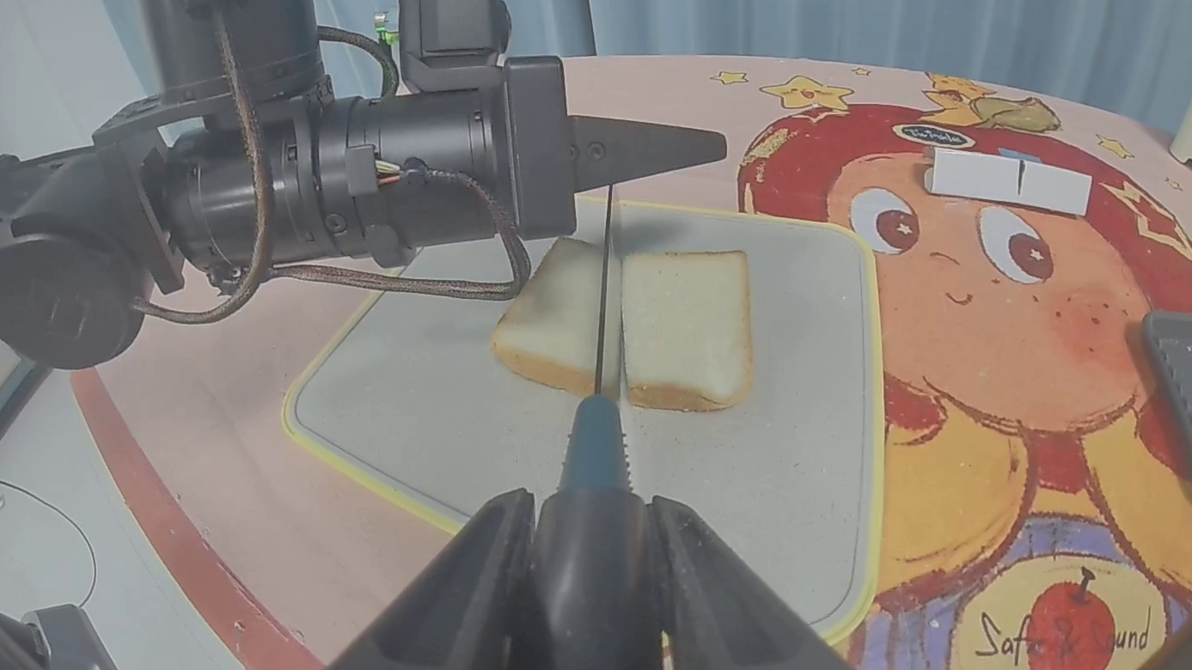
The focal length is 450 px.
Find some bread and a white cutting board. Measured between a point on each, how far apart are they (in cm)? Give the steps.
Bread: at (688, 338), depth: about 17.5 cm
White cutting board: at (407, 403), depth: about 18.8 cm
Difference in the image plane: about 12.6 cm
Depth difference = 18.8 - 17.5 = 1.3 cm
Total distance = sqrt(difference in the image plane^2 + depth difference^2) = sqrt(12.6^2 + 1.3^2) = 12.7 cm
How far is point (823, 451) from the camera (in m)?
0.143
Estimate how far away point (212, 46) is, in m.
0.095
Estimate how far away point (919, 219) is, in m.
0.226
